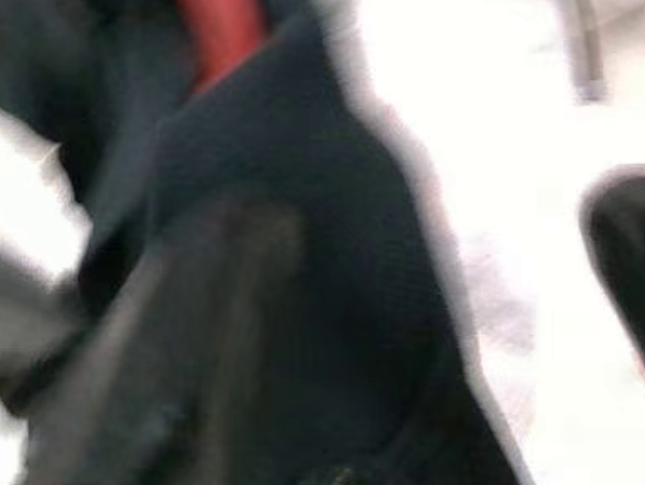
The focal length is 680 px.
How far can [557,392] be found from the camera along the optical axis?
0.767 metres

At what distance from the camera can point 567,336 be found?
0.793 metres

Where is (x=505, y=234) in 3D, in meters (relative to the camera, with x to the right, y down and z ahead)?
(0.239, -0.010, 0.860)

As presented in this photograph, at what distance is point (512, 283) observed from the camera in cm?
83.2

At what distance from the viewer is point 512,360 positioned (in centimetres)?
79.0

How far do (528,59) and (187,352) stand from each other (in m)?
1.006

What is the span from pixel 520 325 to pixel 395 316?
74.0 centimetres

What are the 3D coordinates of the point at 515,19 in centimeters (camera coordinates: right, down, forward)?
(30.2, -34.8, 101.8)

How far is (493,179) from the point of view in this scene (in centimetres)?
89.7

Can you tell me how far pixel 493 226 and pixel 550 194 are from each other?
0.091m

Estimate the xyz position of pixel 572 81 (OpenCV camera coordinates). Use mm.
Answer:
(367, -236, 952)

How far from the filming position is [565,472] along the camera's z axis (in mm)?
725

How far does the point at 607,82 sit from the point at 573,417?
19.25 inches

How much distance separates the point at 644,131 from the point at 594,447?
440 mm

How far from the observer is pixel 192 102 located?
112 millimetres

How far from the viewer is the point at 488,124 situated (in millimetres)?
936

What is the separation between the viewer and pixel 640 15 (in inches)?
39.11
